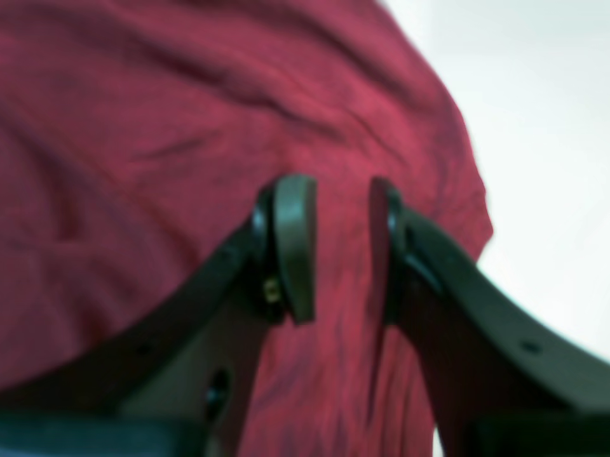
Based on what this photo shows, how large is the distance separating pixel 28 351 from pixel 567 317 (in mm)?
237

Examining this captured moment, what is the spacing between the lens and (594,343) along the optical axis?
0.16m

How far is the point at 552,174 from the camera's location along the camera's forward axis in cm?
16.7

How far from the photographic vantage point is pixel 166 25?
0.17 metres

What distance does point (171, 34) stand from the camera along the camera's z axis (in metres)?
0.17

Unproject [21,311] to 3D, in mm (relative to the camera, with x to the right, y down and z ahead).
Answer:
(-110, 32, 147)

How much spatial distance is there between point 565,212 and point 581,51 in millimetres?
91

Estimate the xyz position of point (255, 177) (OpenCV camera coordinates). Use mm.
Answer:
(-21, -22, 153)

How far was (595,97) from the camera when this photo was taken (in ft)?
0.56

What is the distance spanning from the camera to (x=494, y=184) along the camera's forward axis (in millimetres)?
167

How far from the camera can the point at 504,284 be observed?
0.530ft

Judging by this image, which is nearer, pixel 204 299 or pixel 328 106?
pixel 204 299

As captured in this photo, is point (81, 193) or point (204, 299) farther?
point (81, 193)

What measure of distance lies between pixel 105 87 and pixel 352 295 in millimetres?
141

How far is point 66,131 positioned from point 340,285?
0.13 meters

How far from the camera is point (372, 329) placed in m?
0.16

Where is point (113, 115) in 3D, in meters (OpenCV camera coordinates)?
(-0.079, -0.047, 0.154)

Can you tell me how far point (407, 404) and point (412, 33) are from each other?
0.18 metres

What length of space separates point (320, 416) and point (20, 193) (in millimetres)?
156

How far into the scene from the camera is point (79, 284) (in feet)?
0.48

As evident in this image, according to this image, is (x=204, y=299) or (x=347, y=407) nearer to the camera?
(x=204, y=299)
